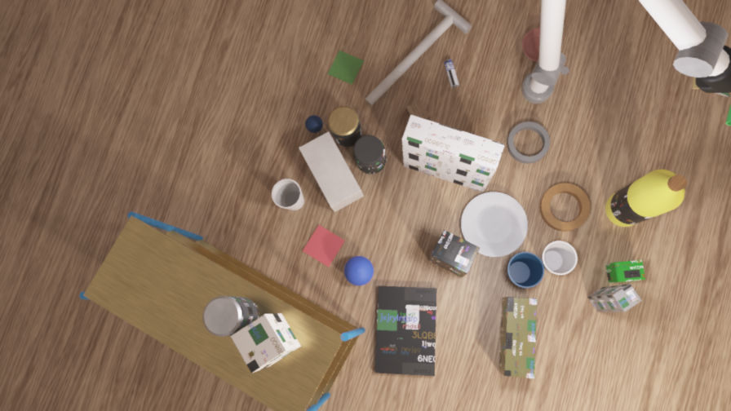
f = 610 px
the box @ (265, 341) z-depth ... 1.0 m
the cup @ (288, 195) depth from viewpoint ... 1.5 m
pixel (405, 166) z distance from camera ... 1.5 m
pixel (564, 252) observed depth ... 1.4 m
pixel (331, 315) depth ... 1.5 m
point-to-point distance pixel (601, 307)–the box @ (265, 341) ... 0.8 m
